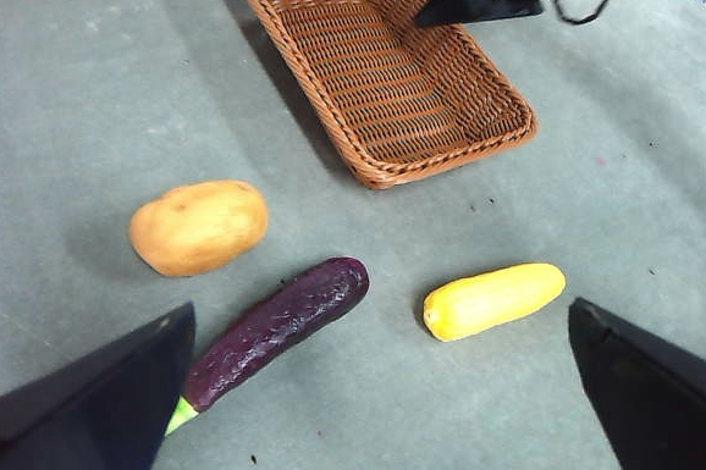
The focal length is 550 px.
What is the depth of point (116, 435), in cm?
9.8
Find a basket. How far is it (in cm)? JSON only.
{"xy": [412, 103], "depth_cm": 56.1}
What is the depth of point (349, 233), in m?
0.45
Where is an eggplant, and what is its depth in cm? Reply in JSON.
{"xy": [332, 286], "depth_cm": 38.0}
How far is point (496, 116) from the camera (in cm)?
52.9
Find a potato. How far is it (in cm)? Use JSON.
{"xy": [197, 227], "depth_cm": 36.0}
